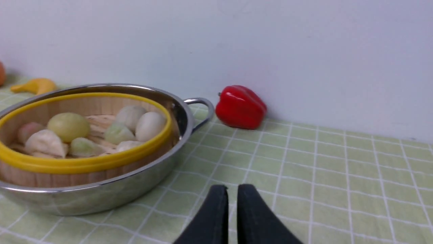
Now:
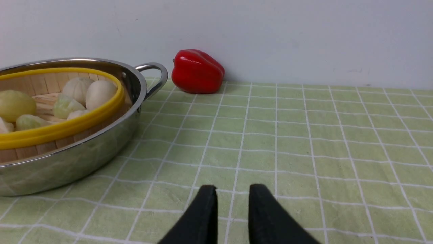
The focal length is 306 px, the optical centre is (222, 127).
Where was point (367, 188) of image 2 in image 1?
out of view
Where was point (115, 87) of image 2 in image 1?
[165, 119]
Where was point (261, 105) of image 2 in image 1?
[301, 148]
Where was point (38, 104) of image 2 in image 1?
[91, 126]
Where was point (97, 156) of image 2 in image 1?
[140, 186]
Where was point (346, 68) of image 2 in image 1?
[392, 119]
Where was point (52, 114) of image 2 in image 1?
[103, 138]
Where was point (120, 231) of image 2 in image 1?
out of view
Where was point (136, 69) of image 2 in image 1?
[185, 102]
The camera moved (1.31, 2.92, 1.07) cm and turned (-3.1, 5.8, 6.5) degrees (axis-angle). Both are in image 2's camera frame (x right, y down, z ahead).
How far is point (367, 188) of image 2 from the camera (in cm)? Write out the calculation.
Match in image 1: out of view, so can't triangulate
Depth ≈ 32.0 cm
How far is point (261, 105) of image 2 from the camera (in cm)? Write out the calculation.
Match in image 1: (301, 148)
Lens distortion: small
Without the rotation = (301, 148) rotated by (3.1, -5.8, -6.5) degrees = (270, 124)
Shift in y = 124 − 105 = 19 px
Pixels from centre = 124 − 127 = -3 px
Depth = (focal length × move down − pixels from centre × move ahead) / shift = (306 × 2.92 − (-3) × 1.07) / 19 = (893.52 − (-3.21)) / 19 = 896.73 / 19 = 47.2 cm
